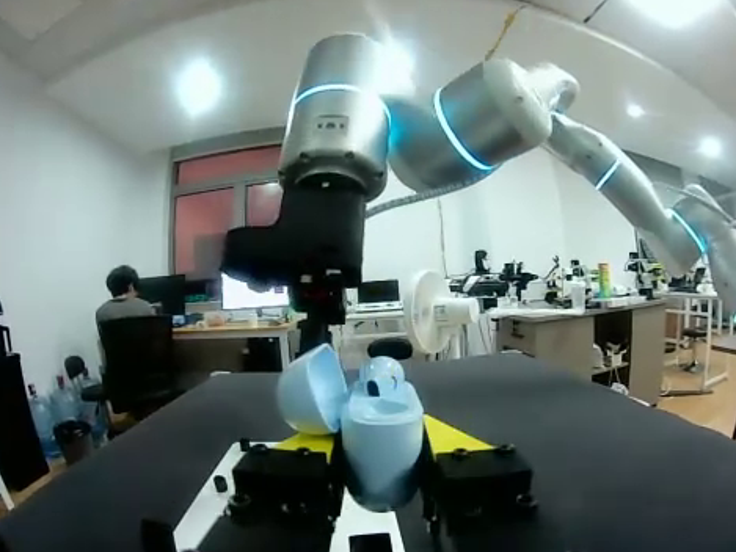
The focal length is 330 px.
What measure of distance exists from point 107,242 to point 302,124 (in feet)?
9.577

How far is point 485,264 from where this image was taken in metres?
2.047

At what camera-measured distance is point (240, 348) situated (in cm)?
238.8

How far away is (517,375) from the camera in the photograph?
0.501 metres

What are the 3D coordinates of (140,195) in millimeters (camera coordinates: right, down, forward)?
(-2276, -837, 2665)

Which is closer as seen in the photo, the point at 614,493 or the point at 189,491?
the point at 614,493

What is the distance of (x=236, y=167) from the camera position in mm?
2974

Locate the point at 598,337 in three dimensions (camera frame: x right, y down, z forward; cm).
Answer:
(134.0, 34.4, 155.7)

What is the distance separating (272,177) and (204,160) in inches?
32.02

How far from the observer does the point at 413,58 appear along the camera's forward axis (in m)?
1.952

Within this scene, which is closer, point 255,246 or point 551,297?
point 255,246

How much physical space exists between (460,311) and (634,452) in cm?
97.1

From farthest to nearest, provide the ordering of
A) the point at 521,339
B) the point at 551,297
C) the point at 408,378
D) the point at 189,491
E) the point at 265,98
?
the point at 265,98 > the point at 551,297 > the point at 521,339 > the point at 408,378 > the point at 189,491

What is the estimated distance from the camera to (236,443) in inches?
12.20

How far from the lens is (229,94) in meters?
2.161

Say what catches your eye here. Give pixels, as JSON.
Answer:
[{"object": "open blue earbud case", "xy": [377, 417]}]

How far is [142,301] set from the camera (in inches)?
61.04

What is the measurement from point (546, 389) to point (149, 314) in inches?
71.74
